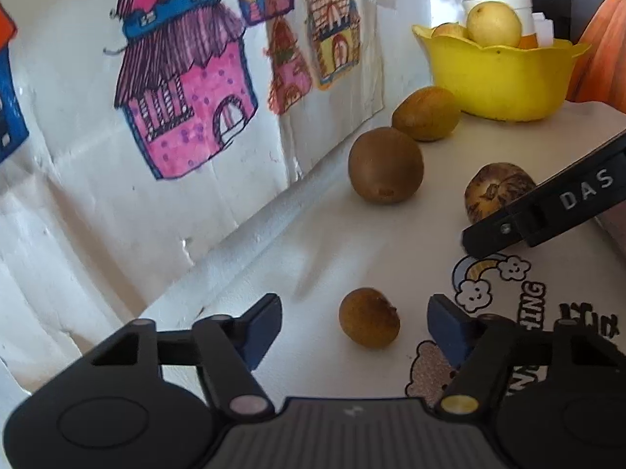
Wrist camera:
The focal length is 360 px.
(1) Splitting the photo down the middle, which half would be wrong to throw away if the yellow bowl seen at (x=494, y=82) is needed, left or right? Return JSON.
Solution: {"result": "right"}
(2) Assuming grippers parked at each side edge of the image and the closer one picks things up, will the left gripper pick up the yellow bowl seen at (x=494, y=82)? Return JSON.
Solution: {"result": "no"}
